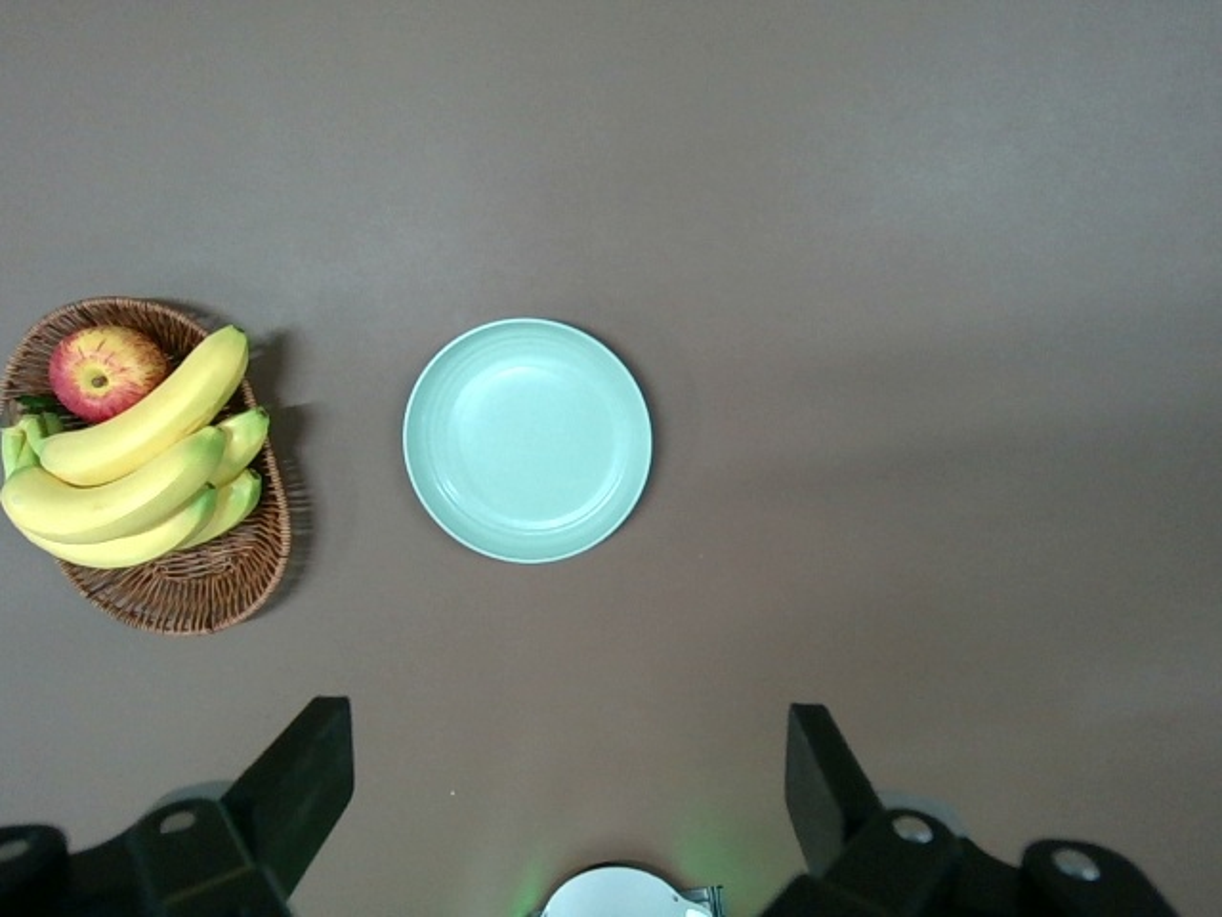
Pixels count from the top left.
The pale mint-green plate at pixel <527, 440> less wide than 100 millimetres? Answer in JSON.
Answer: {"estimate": false}
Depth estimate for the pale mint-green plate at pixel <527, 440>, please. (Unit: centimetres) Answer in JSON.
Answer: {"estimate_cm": 60.8}
